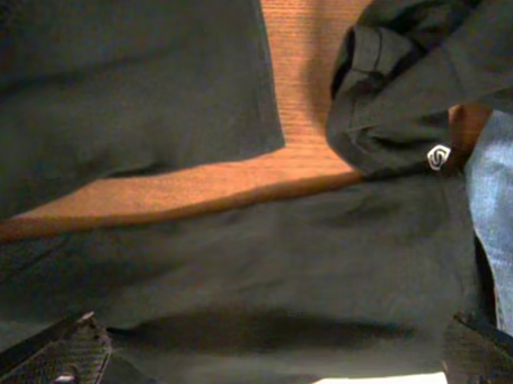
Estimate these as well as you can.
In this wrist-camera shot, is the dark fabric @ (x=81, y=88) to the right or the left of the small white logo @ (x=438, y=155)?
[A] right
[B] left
B
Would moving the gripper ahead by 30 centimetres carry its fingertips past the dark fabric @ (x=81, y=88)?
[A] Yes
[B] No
A
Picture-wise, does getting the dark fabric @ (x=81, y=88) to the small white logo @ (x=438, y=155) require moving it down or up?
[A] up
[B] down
B
